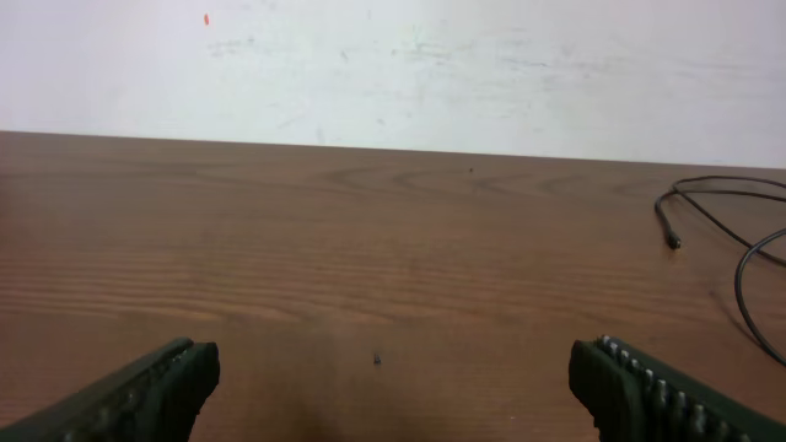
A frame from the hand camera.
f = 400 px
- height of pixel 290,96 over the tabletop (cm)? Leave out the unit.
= 7.3
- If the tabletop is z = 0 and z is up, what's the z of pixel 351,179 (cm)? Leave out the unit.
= 0.0
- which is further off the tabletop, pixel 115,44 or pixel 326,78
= pixel 115,44
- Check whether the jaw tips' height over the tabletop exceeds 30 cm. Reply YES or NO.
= NO
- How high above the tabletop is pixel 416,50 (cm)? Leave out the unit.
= 14.4
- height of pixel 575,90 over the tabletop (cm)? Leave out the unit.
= 10.5
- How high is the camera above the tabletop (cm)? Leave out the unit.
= 24.2
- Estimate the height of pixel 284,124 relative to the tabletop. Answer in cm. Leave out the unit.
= 3.2
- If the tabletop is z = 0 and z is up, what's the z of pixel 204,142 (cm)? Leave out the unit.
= 0.0
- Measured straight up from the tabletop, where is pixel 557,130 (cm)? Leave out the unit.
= 4.4
